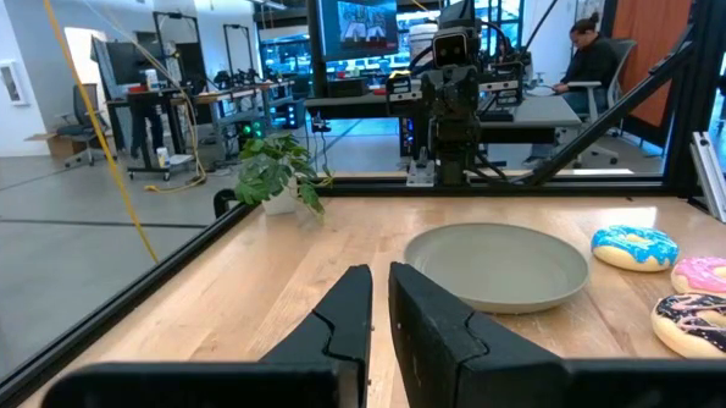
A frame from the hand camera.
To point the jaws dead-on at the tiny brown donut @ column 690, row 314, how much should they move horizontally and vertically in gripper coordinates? 282 mm to the right, 142 mm down.
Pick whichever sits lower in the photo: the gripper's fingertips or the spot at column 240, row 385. The spot at column 240, row 385.
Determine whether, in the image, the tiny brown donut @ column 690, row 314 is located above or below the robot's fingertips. Below.
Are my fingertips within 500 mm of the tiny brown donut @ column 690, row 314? Yes.
